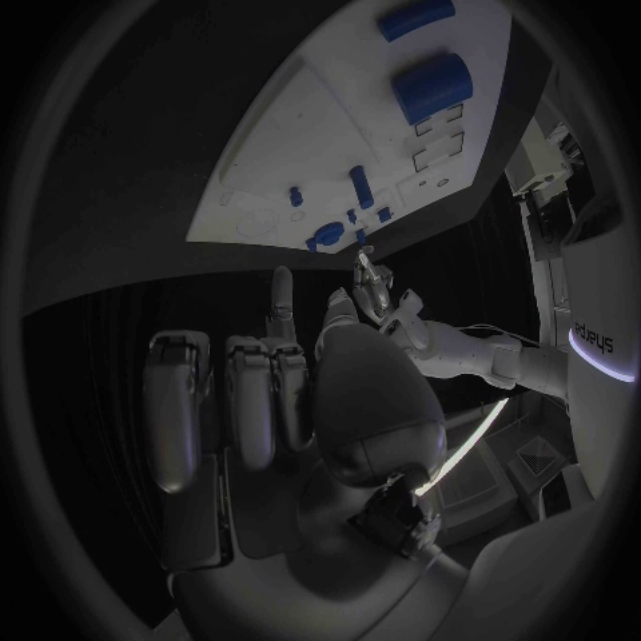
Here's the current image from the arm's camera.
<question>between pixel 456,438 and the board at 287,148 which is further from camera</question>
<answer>pixel 456,438</answer>
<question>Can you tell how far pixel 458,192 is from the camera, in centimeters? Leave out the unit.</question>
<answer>29.6</answer>
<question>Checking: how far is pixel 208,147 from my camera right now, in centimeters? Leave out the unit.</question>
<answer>10.9</answer>
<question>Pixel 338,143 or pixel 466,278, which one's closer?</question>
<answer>pixel 338,143</answer>
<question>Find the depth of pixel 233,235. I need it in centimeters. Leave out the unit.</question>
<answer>24.1</answer>
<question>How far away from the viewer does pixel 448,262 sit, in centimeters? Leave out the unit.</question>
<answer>100.8</answer>
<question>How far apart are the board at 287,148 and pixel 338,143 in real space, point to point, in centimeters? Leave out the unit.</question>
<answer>4.7</answer>
